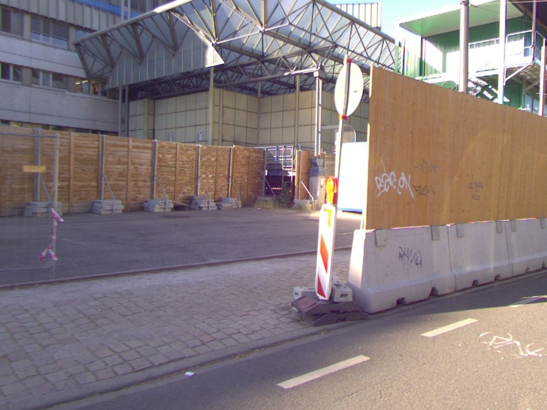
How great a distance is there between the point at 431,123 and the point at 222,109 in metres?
19.8

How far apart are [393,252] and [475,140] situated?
271cm

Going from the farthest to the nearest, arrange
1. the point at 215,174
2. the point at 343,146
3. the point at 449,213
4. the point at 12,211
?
the point at 215,174, the point at 12,211, the point at 449,213, the point at 343,146

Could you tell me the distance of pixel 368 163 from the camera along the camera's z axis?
19.0ft

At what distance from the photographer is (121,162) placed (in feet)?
54.0

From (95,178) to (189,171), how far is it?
3.82 metres

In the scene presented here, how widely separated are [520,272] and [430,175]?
3212 mm

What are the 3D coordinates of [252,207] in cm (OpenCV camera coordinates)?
(-88, 10, 1974)

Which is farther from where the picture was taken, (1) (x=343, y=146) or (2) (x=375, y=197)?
(2) (x=375, y=197)

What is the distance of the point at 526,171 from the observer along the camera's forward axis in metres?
8.55

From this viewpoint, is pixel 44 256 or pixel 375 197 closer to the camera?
pixel 375 197

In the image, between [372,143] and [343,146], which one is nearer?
[343,146]

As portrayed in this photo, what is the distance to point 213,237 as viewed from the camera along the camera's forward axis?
11.0 metres

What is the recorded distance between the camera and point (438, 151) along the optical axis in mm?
6704

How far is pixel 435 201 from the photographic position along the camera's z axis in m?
6.72

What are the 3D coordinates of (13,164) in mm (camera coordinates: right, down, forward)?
(-7494, -1142, 13966)

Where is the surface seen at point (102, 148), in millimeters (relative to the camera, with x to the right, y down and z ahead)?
(-5701, -1830, 15915)

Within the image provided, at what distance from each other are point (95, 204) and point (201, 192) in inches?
180

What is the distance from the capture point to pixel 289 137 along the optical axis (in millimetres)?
25757

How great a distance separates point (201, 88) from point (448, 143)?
20.9m

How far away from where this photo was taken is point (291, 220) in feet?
49.7

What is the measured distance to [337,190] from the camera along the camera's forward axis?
531 centimetres

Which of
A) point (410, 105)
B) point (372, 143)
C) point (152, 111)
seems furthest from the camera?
point (152, 111)
